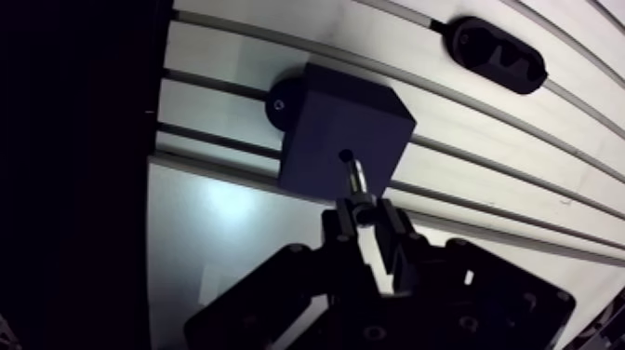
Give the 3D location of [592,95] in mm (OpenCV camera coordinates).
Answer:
(308, -87, 273)

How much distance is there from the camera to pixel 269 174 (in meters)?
0.328

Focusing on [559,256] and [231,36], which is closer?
[231,36]

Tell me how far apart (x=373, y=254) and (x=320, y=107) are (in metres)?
0.207

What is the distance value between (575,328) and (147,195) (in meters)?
0.767

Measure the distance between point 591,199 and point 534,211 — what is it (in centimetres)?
10.8

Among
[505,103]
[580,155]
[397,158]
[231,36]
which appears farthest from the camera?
[580,155]

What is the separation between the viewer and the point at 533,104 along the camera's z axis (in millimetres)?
284

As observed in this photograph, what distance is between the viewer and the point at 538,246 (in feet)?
1.230

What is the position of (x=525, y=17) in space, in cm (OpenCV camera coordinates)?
(19.6, -14.0, 24.0)

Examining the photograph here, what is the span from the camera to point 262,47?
0.263m

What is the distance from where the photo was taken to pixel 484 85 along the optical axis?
27.7 cm

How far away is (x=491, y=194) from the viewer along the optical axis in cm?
33.8

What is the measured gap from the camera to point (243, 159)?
0.318m

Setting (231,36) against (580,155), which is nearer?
(231,36)

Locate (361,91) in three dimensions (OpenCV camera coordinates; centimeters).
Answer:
(4.3, -6.0, 24.1)

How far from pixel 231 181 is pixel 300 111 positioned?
4.90 inches

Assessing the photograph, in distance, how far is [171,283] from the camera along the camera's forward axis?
1.288ft

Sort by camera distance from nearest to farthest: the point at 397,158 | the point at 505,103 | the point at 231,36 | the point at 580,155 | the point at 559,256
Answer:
the point at 397,158
the point at 231,36
the point at 505,103
the point at 580,155
the point at 559,256

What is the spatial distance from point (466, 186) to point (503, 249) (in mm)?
110

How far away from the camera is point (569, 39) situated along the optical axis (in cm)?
25.2

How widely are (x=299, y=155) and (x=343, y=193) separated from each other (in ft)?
0.140
